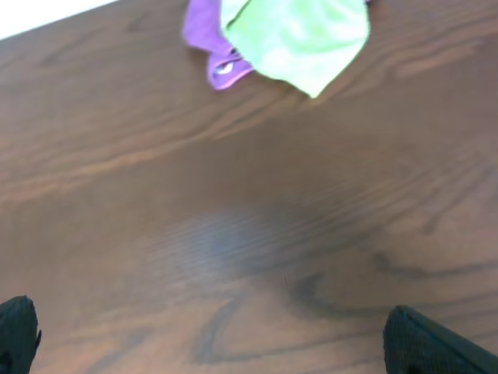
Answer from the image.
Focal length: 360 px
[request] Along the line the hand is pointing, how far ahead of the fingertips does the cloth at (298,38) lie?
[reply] 392 mm
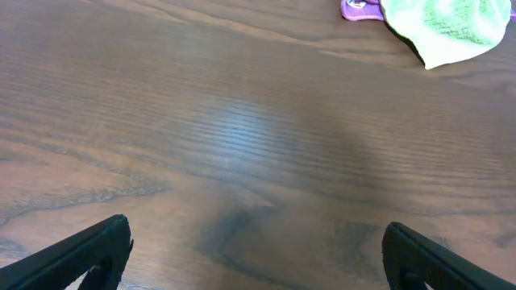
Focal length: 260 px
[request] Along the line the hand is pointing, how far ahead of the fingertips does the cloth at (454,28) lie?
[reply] 266 mm
